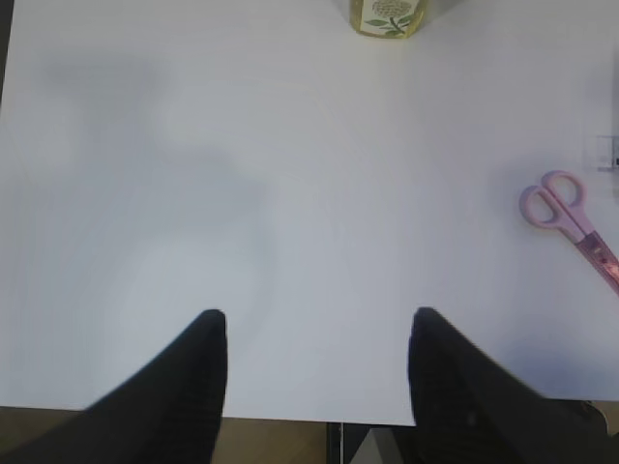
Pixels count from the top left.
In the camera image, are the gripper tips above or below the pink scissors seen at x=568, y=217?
Below.

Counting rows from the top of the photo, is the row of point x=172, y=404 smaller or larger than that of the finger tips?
Larger.

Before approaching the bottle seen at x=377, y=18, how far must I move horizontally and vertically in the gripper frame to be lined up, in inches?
Right: 1.9in / up: 3.3in.

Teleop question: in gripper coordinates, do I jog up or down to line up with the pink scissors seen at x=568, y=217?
Down.

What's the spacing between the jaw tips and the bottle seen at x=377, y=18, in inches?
12.5in.

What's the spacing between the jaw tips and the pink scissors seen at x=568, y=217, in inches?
13.1in.

